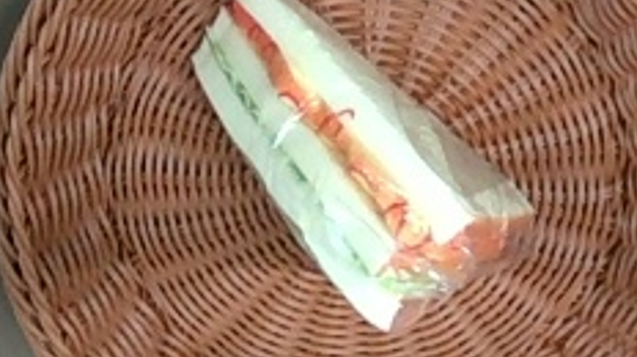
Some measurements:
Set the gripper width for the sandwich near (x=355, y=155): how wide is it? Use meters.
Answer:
roughly 0.061 meters
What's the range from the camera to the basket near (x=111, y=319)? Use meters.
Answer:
roughly 0.459 meters
